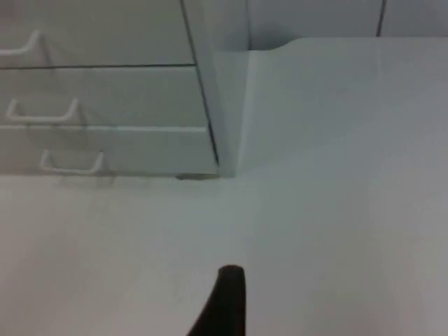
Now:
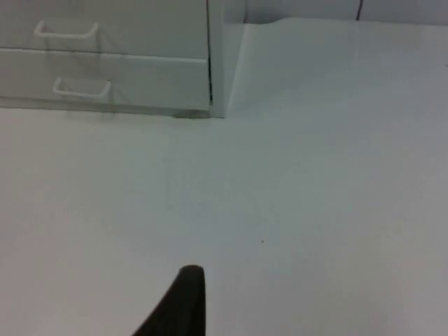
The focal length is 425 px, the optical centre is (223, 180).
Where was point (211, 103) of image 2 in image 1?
[217, 164]
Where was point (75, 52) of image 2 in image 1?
[58, 127]
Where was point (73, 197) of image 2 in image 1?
[69, 292]
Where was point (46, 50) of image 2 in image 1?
[26, 125]
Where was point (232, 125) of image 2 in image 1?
[242, 186]
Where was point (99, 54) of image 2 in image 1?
[84, 127]
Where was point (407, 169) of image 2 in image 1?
out of view
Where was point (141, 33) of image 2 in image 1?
[128, 106]
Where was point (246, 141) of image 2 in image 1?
[259, 207]
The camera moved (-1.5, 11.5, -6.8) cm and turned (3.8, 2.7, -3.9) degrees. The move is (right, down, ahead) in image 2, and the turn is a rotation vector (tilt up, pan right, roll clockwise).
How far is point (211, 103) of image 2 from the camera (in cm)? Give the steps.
In image 1: (217, 164)
Lens distortion: small
Without the rotation = (217, 164) rotated by (-3.8, -2.7, 3.9) degrees = (197, 191)
Shift in y = 191 − 103 = 88 px
Pixels from centre = 191 − 180 = 11 px
Depth = (focal length × move down − pixels from centre × move ahead) / shift = (425 × 11.5 − 11 × (-6.8)) / 88 = (4887.5 − (-74.8)) / 88 = 4962.3 / 88 = 56.4 cm
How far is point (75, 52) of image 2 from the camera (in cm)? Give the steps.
In image 1: (58, 127)
Lens distortion: small
Without the rotation = (58, 127) rotated by (-3.8, -2.7, 3.9) degrees = (39, 143)
Shift in y = 143 − 52 = 91 px
Pixels from centre = 143 − 180 = -37 px
Depth = (focal length × move down − pixels from centre × move ahead) / shift = (425 × 11.5 − (-37) × (-6.8)) / 91 = (4887.5 − 251.6) / 91 = 4635.9 / 91 = 50.9 cm
